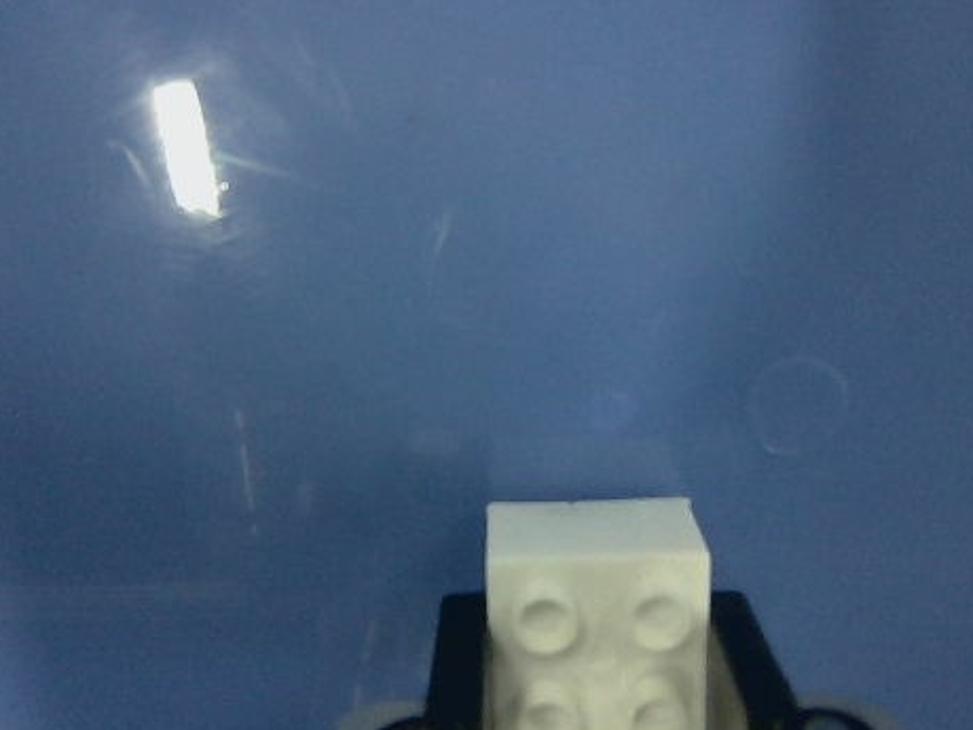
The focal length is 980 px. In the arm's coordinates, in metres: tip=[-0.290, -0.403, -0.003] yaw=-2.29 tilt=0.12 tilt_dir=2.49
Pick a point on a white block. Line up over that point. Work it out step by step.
White block: at (597, 585)
Going straight down, the gripper lands at: (591, 654)
Error right in the image ≈ 0.000 m
Error up in the image ≈ 0.021 m
Image right, in the arm's axes = (cos(yaw), sin(yaw)) = (cos(-2.29), sin(-2.29)) = (-0.659, -0.752)
Image up, in the arm's axes = (-sin(yaw), cos(yaw)) = (0.752, -0.659)
Move = error right × image right + error up × image up = 0.000 × (-0.659, -0.752) + 0.021 × (0.752, -0.659) = (0.016, -0.014) m
New position = tip + move = (-0.290, -0.403) + (0.016, -0.014) = (-0.274, -0.417) m
Distance to move = √(0.016² + (-0.014)²) = 0.021 m
Lined up before the move (within 0.02 m)? 0.021 ≥ 0.02, so no
